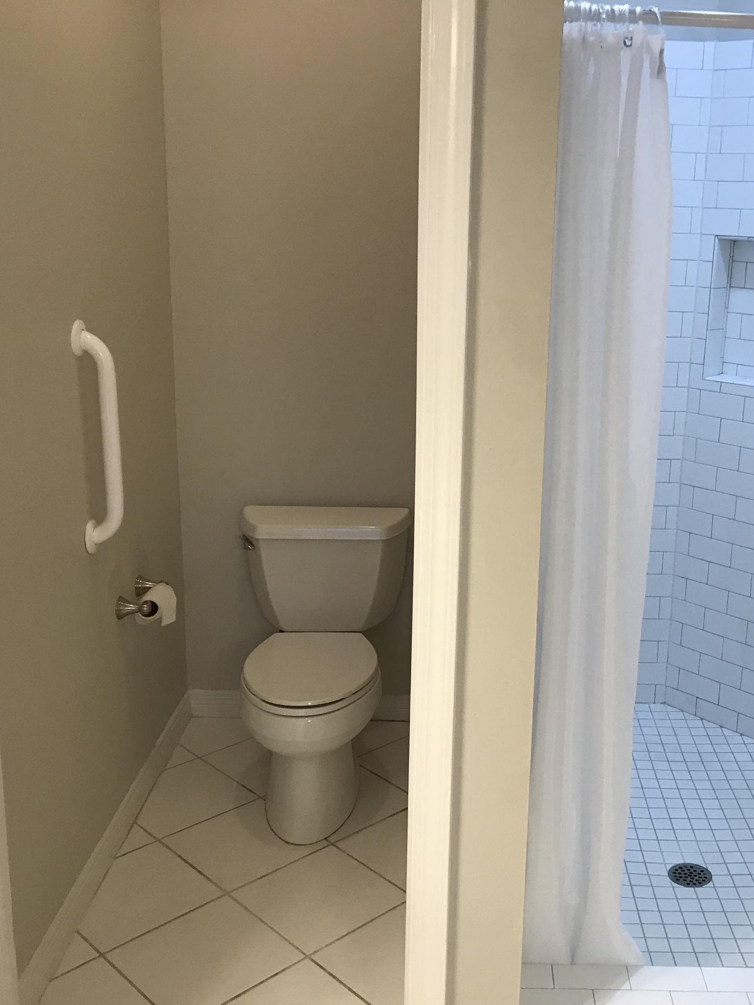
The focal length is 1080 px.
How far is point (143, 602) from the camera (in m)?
2.762
